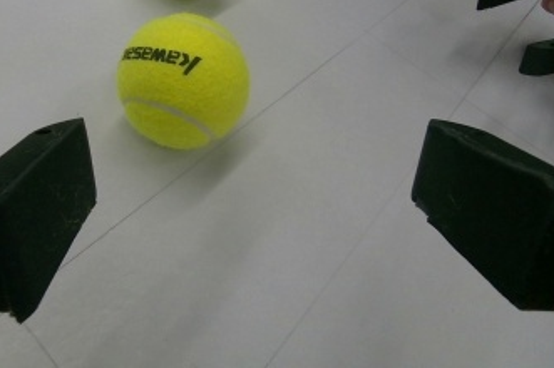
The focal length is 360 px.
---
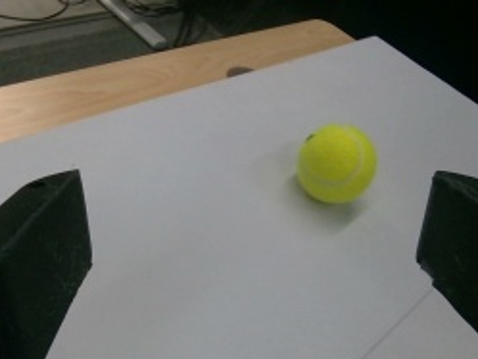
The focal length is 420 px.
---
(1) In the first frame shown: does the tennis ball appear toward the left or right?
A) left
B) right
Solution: A
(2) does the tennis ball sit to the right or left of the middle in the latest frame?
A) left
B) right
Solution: B
